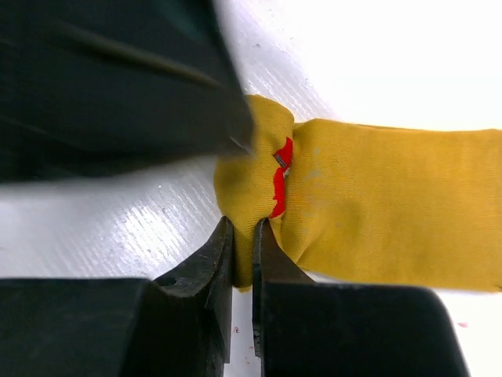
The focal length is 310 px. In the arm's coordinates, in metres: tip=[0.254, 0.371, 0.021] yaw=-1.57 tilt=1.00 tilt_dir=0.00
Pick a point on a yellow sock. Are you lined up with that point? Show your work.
Yellow sock: pixel (392, 204)
Going straight down, the gripper lands at: (247, 225)
Gap right in the picture ≈ 0.073 m
Gap up in the picture ≈ 0.011 m
Picture right, in the arm's axes = (cos(yaw), sin(yaw)) = (cos(-1.57), sin(-1.57)) = (0.001, -1.000)
Picture up, in the arm's axes = (-sin(yaw), cos(yaw)) = (1.000, 0.001)
Move = gap right × picture right + gap up × picture up = 0.073 × (0.001, -1.000) + 0.011 × (1.000, 0.001) = (0.011, -0.073) m
New position = tip + move = (0.254, 0.371) + (0.011, -0.073) = (0.265, 0.298) m
Distance to move = √(0.011² + (-0.073)²) = 0.074 m
Lined up (within 0.02 m)? 0.074 ≥ 0.02, so no
